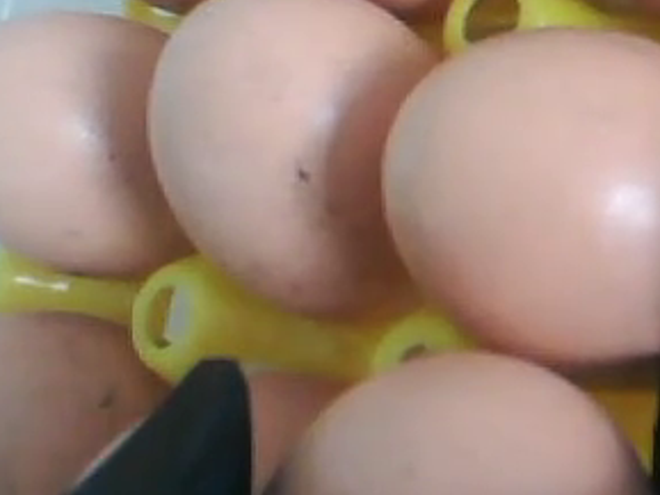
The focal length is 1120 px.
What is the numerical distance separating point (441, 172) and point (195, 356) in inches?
2.65

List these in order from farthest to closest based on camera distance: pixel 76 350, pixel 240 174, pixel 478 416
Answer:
1. pixel 76 350
2. pixel 240 174
3. pixel 478 416

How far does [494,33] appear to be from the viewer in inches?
5.97

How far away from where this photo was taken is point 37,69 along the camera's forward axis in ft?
0.597

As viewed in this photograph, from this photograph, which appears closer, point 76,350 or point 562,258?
point 562,258

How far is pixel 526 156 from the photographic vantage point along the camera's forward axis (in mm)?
114

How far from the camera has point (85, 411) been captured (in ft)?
0.591

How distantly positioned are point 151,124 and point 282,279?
0.094 ft

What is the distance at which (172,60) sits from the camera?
0.154 m

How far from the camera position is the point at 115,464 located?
0.099 meters

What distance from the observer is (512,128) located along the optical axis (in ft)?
0.375

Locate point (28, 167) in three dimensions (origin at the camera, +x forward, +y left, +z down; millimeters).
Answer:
(181, 46, -13)

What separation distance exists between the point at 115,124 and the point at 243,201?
40mm

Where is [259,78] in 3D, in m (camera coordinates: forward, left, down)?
(0.144, 0.009, -0.022)

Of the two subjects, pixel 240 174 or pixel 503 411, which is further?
pixel 240 174

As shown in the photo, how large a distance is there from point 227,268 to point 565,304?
0.183 feet

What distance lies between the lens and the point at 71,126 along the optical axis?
178 mm

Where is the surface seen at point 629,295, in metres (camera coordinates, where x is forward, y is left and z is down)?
(0.115, -0.031, 0.005)

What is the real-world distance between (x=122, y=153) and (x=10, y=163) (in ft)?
0.059

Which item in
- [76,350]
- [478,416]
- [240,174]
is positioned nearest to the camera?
[478,416]

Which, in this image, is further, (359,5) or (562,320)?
(359,5)

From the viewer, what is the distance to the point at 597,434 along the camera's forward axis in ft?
0.338

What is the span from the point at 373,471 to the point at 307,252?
0.169 ft
